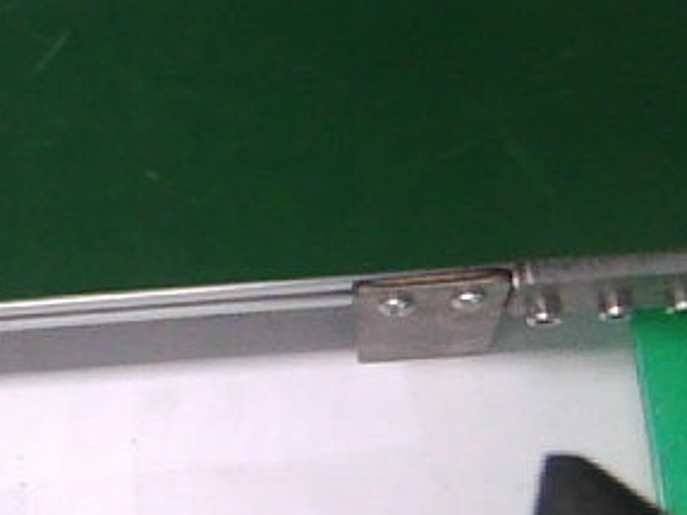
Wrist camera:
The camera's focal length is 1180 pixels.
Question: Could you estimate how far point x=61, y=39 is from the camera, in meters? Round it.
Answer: Roughly 0.27 m

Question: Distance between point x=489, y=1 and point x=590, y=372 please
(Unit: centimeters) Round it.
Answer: Roughly 11 cm

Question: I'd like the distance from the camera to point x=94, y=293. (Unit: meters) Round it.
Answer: Roughly 0.26 m

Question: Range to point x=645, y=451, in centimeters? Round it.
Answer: Roughly 32 cm

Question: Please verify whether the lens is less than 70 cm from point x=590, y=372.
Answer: Yes

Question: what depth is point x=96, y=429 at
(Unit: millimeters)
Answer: Roughly 318 mm

